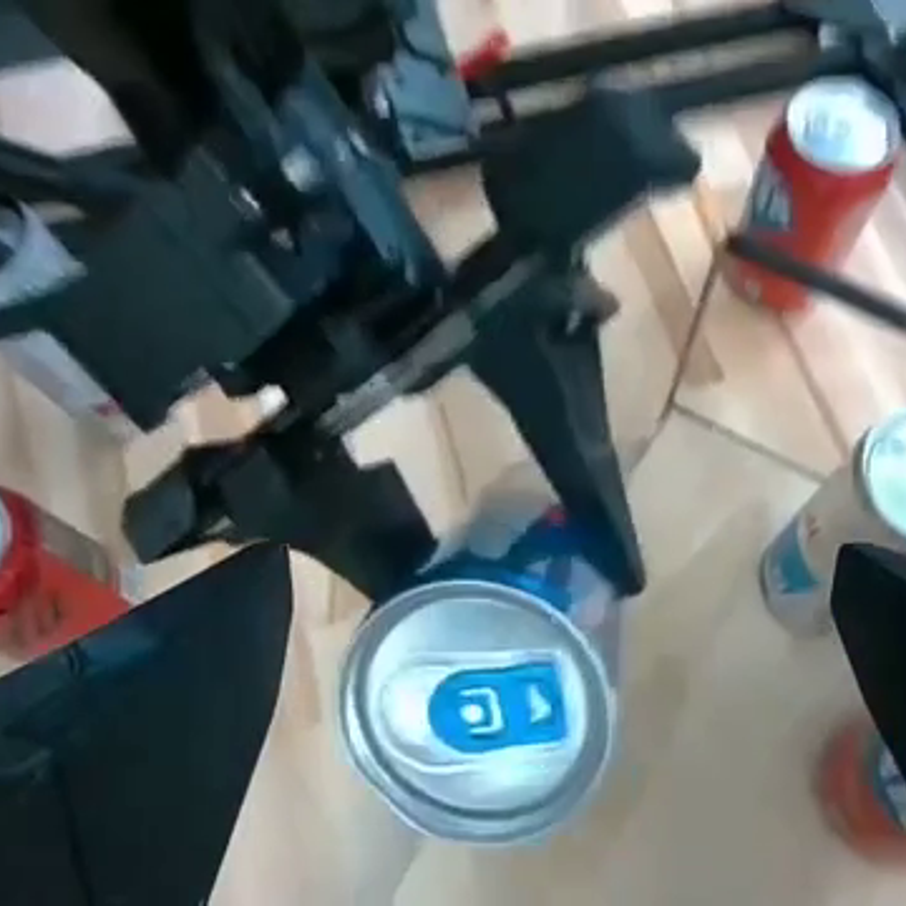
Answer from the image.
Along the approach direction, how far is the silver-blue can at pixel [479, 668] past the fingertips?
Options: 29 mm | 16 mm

29 mm

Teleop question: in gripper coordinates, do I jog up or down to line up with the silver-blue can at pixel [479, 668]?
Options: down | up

down

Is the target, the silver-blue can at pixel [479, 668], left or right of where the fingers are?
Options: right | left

left

